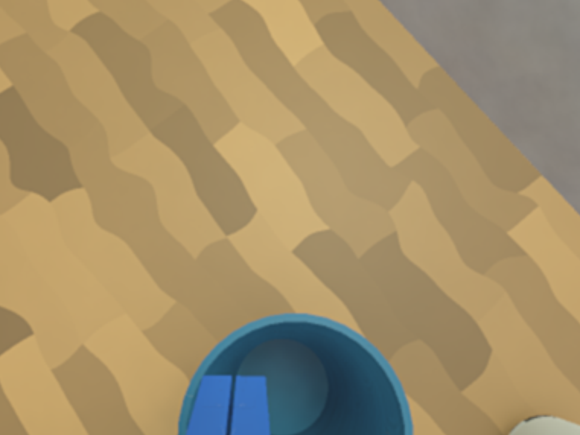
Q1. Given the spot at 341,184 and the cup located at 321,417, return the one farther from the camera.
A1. The spot at 341,184.

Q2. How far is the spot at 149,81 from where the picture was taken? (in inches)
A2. 10.7 in.

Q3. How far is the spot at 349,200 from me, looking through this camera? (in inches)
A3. 10.5 in.

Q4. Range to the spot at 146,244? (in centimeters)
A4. 24.9 cm.

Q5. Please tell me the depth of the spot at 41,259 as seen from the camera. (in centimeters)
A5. 24.2 cm.

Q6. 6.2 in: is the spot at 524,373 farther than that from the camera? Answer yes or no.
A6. Yes.

